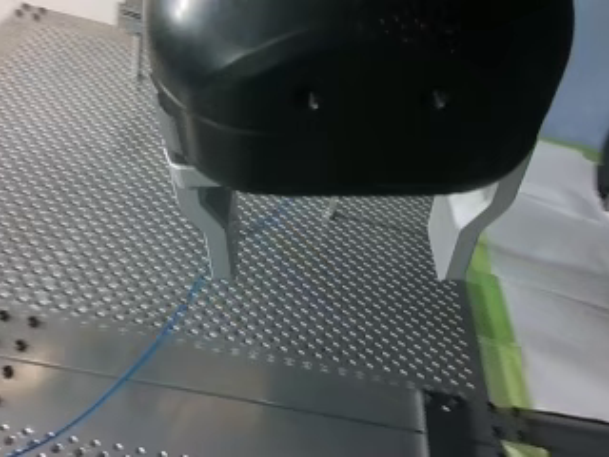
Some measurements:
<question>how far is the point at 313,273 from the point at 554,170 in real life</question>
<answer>60.0 centimeters</answer>
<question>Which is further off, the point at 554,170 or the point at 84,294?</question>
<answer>The point at 554,170</answer>
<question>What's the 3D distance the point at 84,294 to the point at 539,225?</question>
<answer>70.2 centimeters</answer>
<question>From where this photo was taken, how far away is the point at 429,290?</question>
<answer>75.6 centimeters</answer>
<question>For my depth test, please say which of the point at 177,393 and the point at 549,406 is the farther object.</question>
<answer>The point at 549,406</answer>
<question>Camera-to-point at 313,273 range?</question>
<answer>72.8 centimeters</answer>
